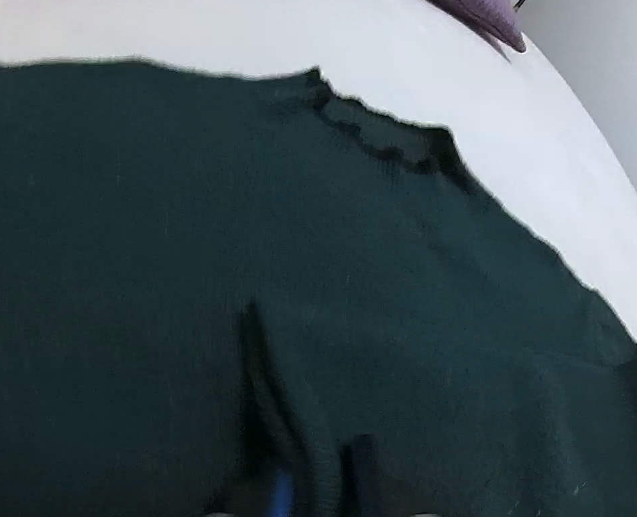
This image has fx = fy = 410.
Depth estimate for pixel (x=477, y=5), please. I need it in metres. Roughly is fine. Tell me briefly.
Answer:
Pixel (x=477, y=5) sits about 0.53 m away.
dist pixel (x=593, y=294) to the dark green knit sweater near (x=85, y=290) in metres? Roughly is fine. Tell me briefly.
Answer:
About 0.33 m.
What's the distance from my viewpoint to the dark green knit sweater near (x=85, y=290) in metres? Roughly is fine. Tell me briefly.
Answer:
0.11 m.
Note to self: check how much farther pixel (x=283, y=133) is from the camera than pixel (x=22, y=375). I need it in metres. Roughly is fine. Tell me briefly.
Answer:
That's about 0.10 m.
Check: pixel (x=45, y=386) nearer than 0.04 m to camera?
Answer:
No
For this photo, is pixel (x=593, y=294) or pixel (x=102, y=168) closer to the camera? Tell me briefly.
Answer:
Closer: pixel (x=102, y=168)
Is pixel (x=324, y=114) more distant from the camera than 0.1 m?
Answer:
Yes
